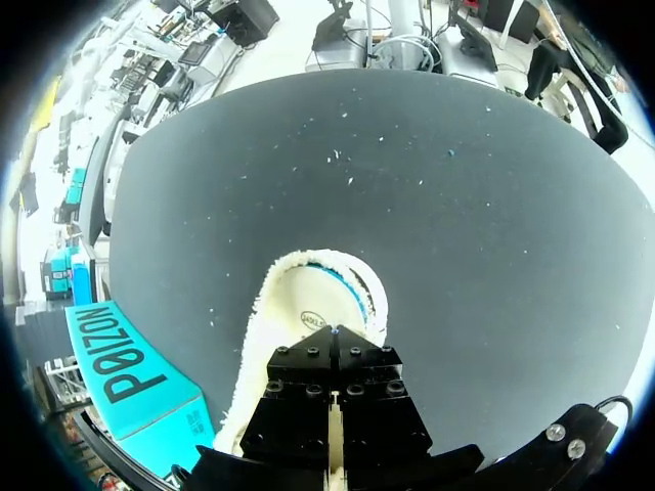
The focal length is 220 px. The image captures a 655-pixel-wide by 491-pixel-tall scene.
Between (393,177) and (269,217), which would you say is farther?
(269,217)

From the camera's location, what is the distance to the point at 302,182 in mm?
158

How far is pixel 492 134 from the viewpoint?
0.12m

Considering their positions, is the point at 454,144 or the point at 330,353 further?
the point at 454,144

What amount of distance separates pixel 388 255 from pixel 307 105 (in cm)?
14.5

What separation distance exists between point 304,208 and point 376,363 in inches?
4.65

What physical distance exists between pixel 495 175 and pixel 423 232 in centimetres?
7.5

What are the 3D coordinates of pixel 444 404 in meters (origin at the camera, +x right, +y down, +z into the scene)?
(0.091, 0.126, 0.127)

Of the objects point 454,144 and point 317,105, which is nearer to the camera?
point 454,144

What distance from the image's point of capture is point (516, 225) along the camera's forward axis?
115 millimetres

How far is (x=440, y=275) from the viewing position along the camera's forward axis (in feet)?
0.43

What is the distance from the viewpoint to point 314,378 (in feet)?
0.24

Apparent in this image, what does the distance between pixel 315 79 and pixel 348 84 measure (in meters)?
0.04

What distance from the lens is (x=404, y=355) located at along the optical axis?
0.14m

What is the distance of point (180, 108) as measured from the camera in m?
1.19

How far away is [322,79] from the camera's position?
155 millimetres

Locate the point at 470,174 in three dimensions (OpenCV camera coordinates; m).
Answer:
(0.097, -0.055, 0.125)

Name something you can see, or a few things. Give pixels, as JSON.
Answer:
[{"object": "insole", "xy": [318, 307]}]
